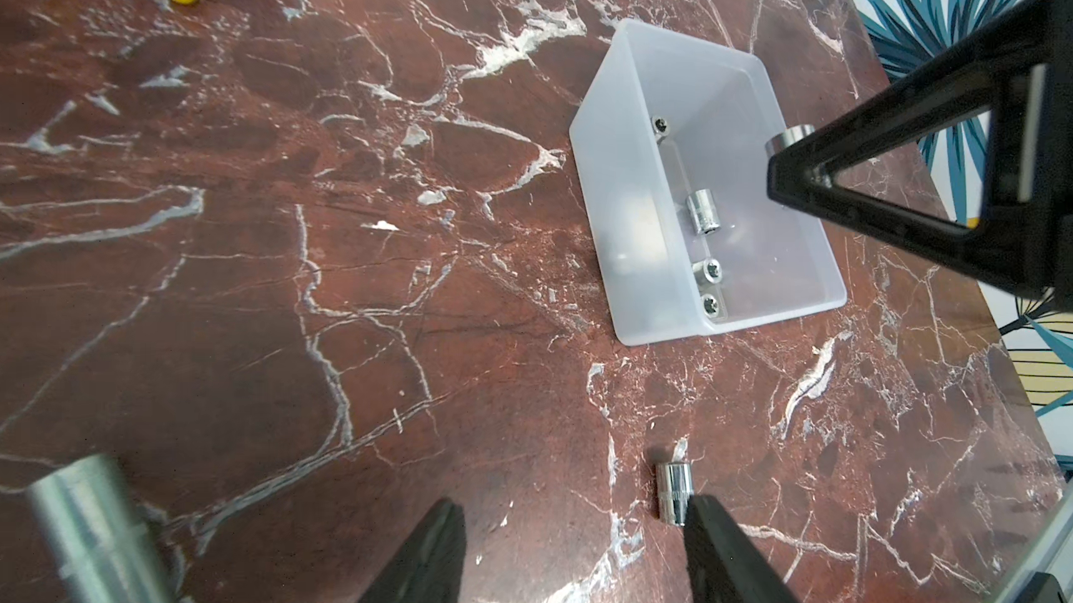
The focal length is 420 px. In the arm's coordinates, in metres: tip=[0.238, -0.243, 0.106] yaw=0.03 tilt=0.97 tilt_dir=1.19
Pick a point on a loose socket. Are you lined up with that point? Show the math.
Loose socket: pixel (674, 493)
Spot straight below the gripper: (457, 488)
Gap right in the picture ≈ 0.101 m
Gap up in the picture ≈ -0.005 m
Picture right, in the arm's axes = (cos(yaw), sin(yaw)) = (cos(0.03), sin(0.03)) = (1.000, 0.030)
Picture up, in the arm's axes = (-sin(yaw), cos(yaw)) = (-0.030, 1.000)
Move = gap right × picture right + gap up × picture up = 0.101 × (1.000, 0.030) + (-0.005) × (-0.030, 1.000) = (0.101, -0.002) m
Target = tip + move = (0.238, -0.243) + (0.101, -0.002) = (0.339, -0.245) m
Distance to move = √(0.101² + (-0.002)²) = 0.101 m
Lined up (within 0.02 m)? 0.101 ≥ 0.02, so no
